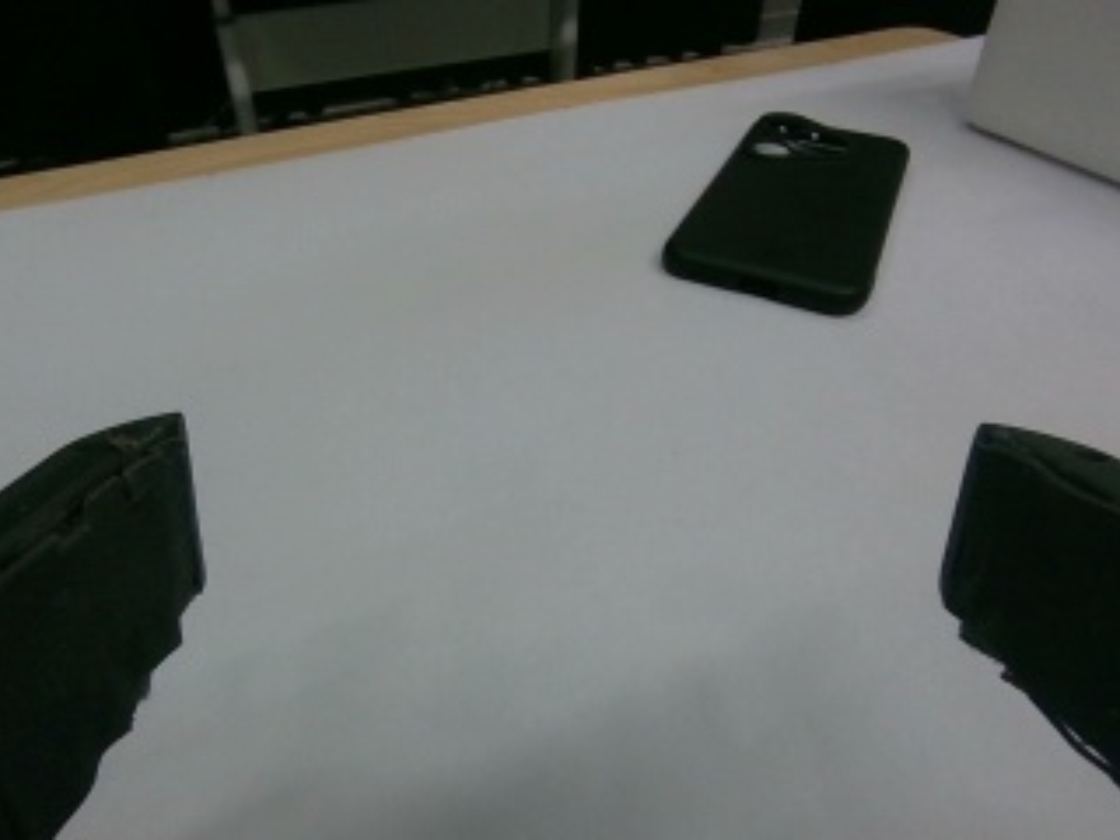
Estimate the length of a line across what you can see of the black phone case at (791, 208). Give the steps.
Actual size ≈ 7.4 cm
Edge pixels: (709, 188), (885, 232)
Size in pixels = √((885 − 709)² + (232 − 188)²) = 181 px
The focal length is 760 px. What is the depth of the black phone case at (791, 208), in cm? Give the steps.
Depth = focal length × actual size ÷ size in pixels = 760 × 7.4 ÷ 181 = 31.1 cm
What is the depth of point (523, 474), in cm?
21.8
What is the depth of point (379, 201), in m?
0.349
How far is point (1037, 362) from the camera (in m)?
0.256
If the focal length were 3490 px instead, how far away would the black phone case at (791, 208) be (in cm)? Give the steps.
Depth = focal length × actual size ÷ size in pixels = 3490 × 7.4 ÷ 181 = 142.7 cm
